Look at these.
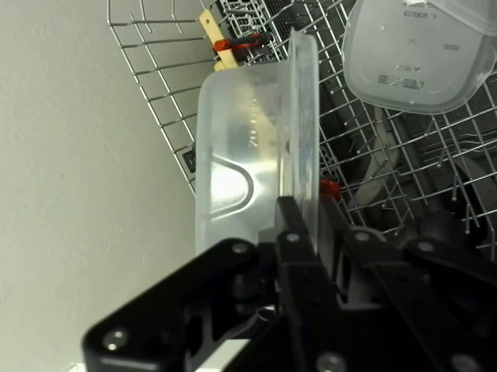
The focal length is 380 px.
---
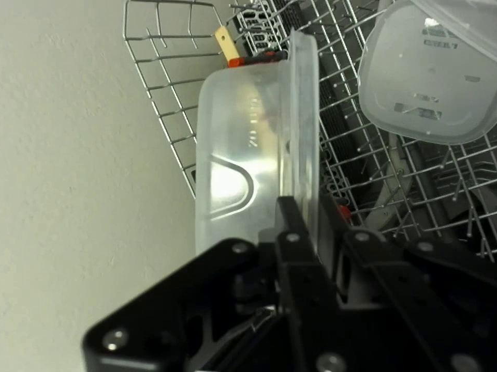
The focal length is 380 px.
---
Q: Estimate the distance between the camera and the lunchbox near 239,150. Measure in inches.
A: About 7.5 inches.
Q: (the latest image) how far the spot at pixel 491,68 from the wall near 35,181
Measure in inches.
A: About 21.4 inches.
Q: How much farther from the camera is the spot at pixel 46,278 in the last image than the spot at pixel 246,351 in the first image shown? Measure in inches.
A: 15.5 inches.
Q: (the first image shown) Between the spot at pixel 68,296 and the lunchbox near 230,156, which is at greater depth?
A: The spot at pixel 68,296.
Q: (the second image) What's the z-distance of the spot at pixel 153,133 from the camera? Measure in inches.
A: About 25.5 inches.
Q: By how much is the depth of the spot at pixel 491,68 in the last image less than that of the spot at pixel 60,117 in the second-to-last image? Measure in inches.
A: 6.6 inches.
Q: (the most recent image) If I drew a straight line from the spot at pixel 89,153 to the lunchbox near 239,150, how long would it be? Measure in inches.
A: About 17.1 inches.
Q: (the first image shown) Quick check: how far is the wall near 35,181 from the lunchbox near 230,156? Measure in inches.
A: About 16.3 inches.
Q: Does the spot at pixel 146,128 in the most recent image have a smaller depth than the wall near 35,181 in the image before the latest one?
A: No.
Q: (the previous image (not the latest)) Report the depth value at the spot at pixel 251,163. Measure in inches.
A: About 7.4 inches.
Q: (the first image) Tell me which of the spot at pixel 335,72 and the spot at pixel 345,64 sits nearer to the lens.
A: The spot at pixel 345,64.
